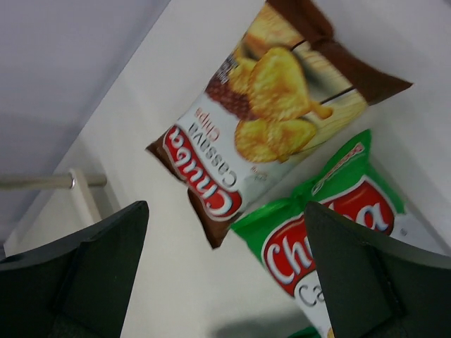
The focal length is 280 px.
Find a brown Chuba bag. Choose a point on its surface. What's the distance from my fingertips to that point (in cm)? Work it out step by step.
Where the fingertips would meet: at (224, 208), depth ≈ 14.9 cm
Brown Chuba bag: at (289, 87), depth ≈ 26.2 cm
Forward = object depth − fingertip depth = 26.2 − 14.9 = 11.3 cm
Right of the fingertips ≈ 6.0 cm
Down from the fingertips ≈ -10.0 cm
Distance = √(forward² + right² + down²) = √(11.3² + 6.0² + (-10.0)²) = 16.2 cm
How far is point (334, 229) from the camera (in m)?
0.108
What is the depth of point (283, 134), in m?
0.272
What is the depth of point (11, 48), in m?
0.407
